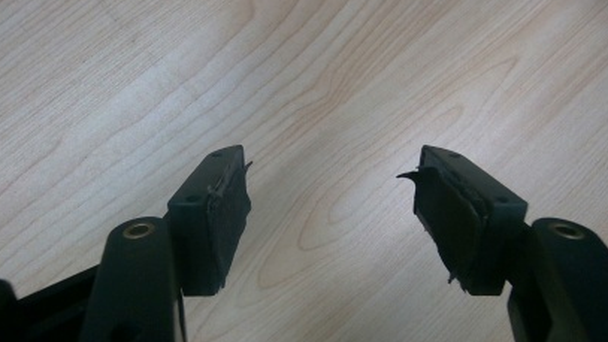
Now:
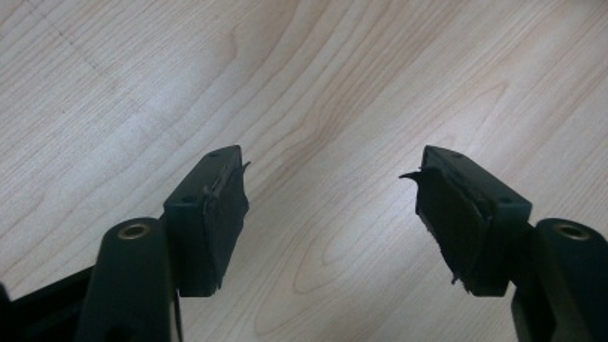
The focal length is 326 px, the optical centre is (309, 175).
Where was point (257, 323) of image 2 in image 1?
[261, 276]
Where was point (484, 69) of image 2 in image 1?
[495, 43]
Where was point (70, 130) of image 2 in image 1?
[90, 79]
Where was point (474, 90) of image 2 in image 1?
[484, 63]
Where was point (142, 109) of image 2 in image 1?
[160, 63]
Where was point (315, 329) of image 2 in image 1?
[318, 286]
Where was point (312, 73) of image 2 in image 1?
[327, 38]
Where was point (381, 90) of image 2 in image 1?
[393, 57]
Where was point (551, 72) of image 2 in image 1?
[562, 50]
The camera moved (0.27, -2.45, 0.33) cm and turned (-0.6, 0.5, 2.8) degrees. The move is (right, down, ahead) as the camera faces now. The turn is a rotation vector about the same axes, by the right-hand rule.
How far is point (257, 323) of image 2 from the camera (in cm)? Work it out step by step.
Same point in image 1: (261, 276)
Lens distortion: small
With the camera's turn undone = (261, 276) rotated by (0.6, -0.5, -2.8) degrees = (263, 275)
Shift in y = 275 - 323 = -48 px
Pixels from centre = 275 - 175 = 100 px
Depth = (focal length · move down - pixels from centre · move ahead) / shift = (326 · (-2.45) - 100 · 0.33) / (-48) = (-798.7 - 33) / (-48) = -831.7 / (-48) = 17.3 cm
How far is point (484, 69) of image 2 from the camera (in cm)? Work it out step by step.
Same point in image 1: (495, 43)
Lens distortion: small
With the camera's turn undone = (495, 43) rotated by (0.6, -0.5, -2.8) degrees = (485, 31)
Shift in y = 31 - 69 = -38 px
Pixels from centre = 31 - 175 = -144 px
Depth = (focal length · move down - pixels from centre · move ahead) / shift = (326 · (-2.45) - (-144) · 0.33) / (-38) = (-798.7 - (-47.52)) / (-38) = -751.18 / (-38) = 19.8 cm
